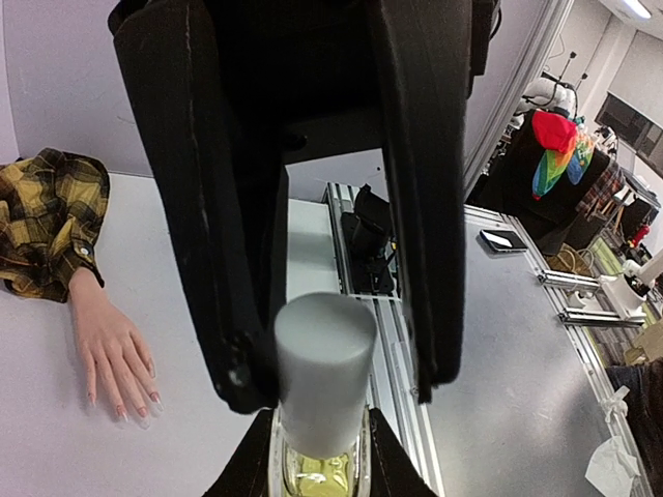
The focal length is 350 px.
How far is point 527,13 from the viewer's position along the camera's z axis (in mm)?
503

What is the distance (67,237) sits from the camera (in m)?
0.44

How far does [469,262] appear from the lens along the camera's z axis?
0.72 m

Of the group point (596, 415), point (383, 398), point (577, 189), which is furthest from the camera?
point (577, 189)

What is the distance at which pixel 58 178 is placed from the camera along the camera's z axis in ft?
1.65

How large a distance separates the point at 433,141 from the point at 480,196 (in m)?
1.69

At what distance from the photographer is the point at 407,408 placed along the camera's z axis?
17.04 inches

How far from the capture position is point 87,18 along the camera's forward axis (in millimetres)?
457

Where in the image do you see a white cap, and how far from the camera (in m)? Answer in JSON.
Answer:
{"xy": [323, 381], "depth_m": 0.051}

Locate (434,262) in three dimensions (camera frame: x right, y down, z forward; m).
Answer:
(0.016, 0.003, 0.049)

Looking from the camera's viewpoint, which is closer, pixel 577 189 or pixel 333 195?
pixel 333 195

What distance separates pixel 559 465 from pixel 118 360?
657 mm

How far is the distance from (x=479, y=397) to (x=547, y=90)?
185.5cm

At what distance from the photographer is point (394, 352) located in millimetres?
498

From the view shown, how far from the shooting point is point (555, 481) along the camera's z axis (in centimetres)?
37.4

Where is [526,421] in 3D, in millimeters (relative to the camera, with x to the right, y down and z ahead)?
(329, 289, 453)

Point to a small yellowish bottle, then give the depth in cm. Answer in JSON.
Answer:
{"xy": [319, 468], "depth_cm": 6.3}

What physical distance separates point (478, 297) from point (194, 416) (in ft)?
1.79

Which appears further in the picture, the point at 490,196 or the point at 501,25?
the point at 490,196
